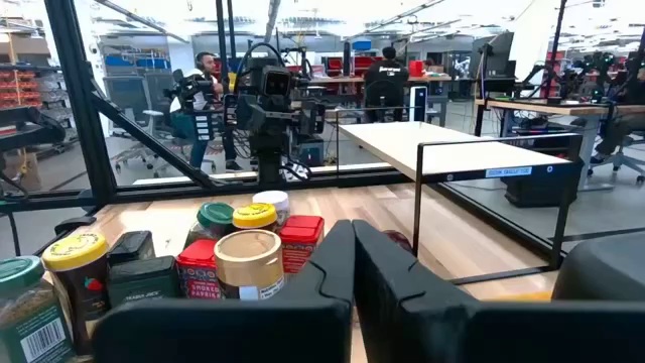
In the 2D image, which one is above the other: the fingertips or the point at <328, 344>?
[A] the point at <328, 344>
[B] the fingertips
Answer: B
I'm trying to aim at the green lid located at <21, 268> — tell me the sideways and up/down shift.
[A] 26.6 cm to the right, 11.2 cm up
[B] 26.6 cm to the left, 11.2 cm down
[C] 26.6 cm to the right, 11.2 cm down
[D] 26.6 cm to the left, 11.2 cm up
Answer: B
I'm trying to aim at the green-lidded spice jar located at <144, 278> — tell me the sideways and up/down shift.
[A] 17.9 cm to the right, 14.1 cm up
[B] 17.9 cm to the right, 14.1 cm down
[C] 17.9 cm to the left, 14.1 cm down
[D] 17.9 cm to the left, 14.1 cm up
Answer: C
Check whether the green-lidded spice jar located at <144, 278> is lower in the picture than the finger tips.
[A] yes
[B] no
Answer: A
